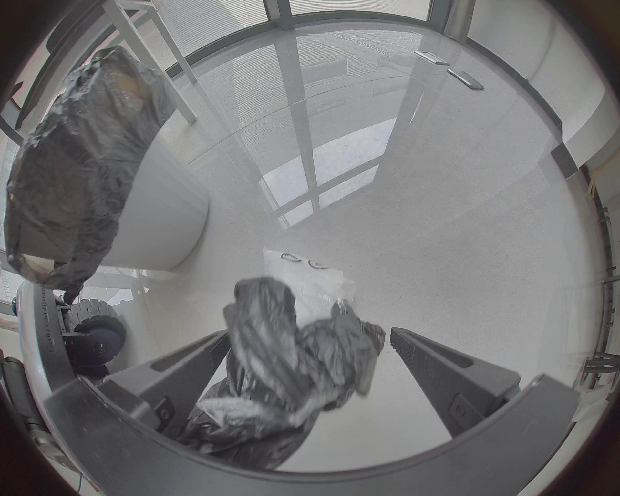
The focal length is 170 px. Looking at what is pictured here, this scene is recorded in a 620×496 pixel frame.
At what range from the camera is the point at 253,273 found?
21.4cm

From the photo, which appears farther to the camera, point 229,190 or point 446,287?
point 229,190

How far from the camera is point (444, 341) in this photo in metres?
0.17

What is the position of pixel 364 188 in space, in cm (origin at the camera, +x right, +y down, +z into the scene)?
(7.6, -8.4, 22.0)

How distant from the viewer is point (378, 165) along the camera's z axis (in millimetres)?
226

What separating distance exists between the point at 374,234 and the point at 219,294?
0.736ft

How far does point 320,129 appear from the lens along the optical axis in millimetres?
252

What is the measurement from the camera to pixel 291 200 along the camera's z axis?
0.749 feet

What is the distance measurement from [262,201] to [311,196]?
2.84 inches

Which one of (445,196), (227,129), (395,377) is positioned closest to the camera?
(395,377)

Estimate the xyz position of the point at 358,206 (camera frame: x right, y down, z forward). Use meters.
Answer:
(0.065, -0.055, 0.216)

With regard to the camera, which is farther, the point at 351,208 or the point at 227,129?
the point at 227,129

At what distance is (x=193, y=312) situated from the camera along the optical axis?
21.1cm

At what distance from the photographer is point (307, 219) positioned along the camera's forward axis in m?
0.22

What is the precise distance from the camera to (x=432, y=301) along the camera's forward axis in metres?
0.18

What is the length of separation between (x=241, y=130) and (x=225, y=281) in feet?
0.93

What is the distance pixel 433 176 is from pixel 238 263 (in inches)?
12.65

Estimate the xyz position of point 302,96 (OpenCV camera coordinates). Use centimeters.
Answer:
(-1.6, -32.4, 28.2)

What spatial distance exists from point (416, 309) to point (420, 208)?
137 millimetres

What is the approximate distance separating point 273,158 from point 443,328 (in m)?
0.35

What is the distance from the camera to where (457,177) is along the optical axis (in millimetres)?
208

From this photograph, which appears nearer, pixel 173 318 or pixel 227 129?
pixel 173 318

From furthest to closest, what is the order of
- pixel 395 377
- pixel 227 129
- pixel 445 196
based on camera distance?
1. pixel 227 129
2. pixel 445 196
3. pixel 395 377
